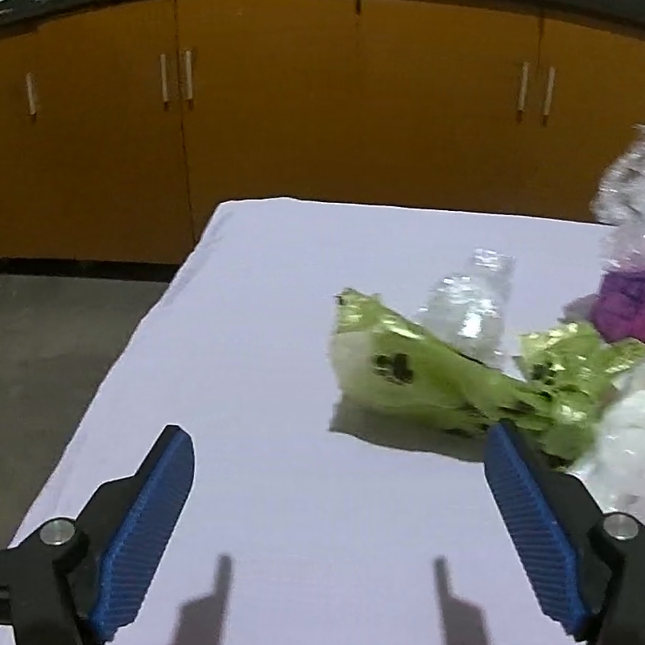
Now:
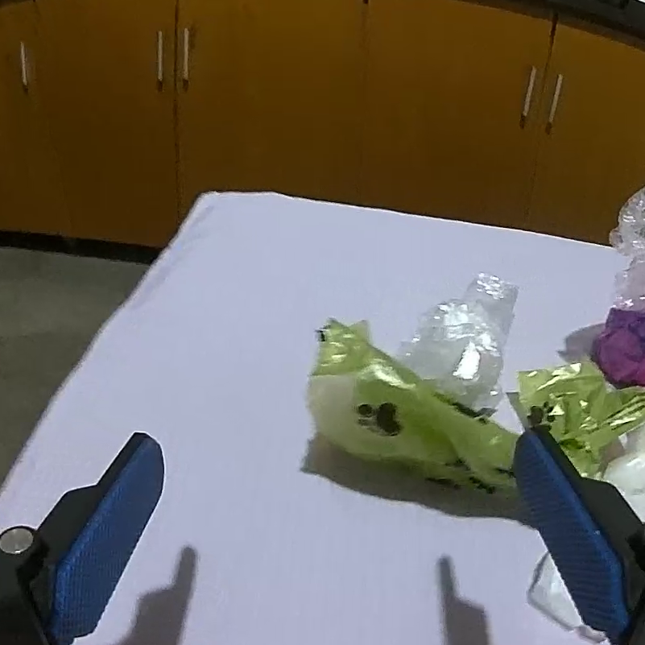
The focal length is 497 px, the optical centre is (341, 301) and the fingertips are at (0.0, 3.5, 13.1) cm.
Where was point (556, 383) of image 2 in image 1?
[555, 343]
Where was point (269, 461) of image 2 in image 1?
[297, 429]
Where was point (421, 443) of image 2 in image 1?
[434, 391]
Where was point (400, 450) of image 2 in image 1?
[415, 398]
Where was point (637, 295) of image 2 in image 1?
[622, 256]
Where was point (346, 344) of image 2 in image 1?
[362, 305]
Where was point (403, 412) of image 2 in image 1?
[416, 361]
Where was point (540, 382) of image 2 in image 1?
[541, 343]
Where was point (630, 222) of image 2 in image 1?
[611, 192]
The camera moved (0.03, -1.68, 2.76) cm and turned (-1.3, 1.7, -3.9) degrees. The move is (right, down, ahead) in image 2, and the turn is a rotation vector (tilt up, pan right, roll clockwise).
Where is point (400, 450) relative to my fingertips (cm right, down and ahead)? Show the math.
Match in image 1: (415, 398)
Lens distortion: small
With the camera's turn undone = (415, 398) rotated by (1.3, -1.7, 3.9) degrees = (393, 390)
Parallax in y = 390 − 450 = -60 px
Pixels from centre = 390 − 301 = 89 px
Depth = (focal length × move down − pixels from centre × move ahead) / parallax = (497 × (-1.68) − 89 × 2.76) / (-60) = (-834.96 − 245.64) / (-60) = -1080.6 / (-60) = 18.0 cm
Right of the camera ≈ 2.2 cm
Down from the camera ≈ 5.6 cm
Offset = (right, down, depth) − fingertips = (2.2, 5.6, 18.0) − (0.0, 3.5, 13.1) = (2.2, 2.1, 4.9) cm
Would closing now pinch that exact spot? no
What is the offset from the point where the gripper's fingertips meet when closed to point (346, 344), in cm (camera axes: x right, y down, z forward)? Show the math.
Match in image 1: (362, 305)
Lens distortion: small
With the camera's turn undone = (362, 305) rotated by (1.3, -1.7, 3.9) degrees = (347, 295)
Parallax in y = 295 − 344 = -49 px
Pixels from centre = 295 − 301 = -6 px
Depth = (focal length × move down − pixels from centre × move ahead) / parallax = (497 × (-1.68) − (-6) × 2.76) / (-49) = (-834.96 − (-16.56)) / (-49) = -818.4 / (-49) = 16.7 cm
Right of the camera = (x − centre x) × depth / focal length = (346 − 341) × 16.7 / 497 = 0.2 cm
Down from the camera = (y − centre y) × depth / focal length = (344 − 301) × 16.7 / 497 = 1.4 cm
Offset = (right, down, depth) − fingertips = (0.2, 1.4, 16.7) − (0.0, 3.5, 13.1) = (0.2, -2.1, 3.6) cm
Would closing now pinch that exact spot? no
